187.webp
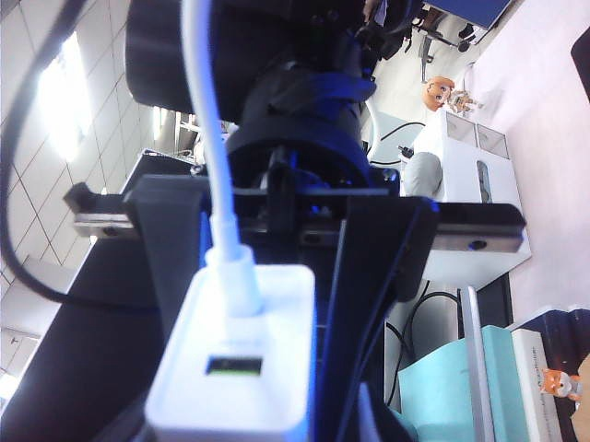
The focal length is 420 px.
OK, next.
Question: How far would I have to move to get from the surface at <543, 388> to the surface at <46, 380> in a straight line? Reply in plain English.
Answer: The distance is about 40.3 cm.

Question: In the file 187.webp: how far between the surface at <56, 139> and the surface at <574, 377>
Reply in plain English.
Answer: 398.1 cm

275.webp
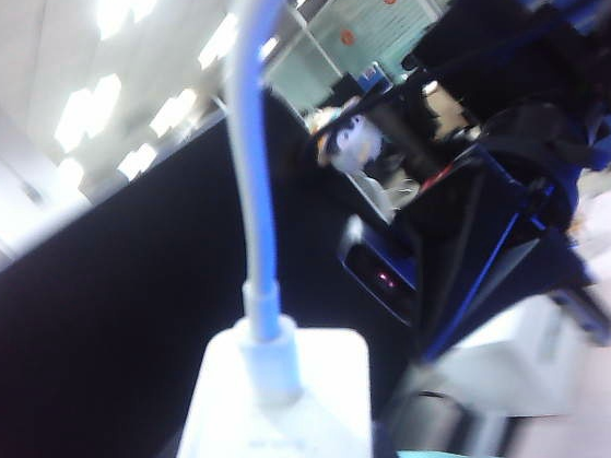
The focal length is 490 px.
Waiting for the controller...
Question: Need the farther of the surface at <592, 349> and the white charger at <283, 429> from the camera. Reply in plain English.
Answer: Probably the surface at <592, 349>.

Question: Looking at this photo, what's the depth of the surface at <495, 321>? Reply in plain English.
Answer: Close to 57.8 cm.

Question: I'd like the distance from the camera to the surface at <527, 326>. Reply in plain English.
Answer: 56.1 cm.

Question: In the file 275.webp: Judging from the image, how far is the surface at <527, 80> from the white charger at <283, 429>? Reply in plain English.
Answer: My estimate is 25.9 cm.

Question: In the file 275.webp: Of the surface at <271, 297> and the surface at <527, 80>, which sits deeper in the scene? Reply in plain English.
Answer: That would be the surface at <527, 80>.

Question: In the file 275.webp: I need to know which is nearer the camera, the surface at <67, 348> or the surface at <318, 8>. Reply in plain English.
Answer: It's the surface at <67, 348>.

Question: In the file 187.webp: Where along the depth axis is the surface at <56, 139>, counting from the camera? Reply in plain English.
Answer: Close to 350.5 cm.

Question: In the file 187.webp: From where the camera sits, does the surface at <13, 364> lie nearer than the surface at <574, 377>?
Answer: no

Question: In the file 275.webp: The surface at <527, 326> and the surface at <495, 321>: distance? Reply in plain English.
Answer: About 3.5 cm, straight-line.

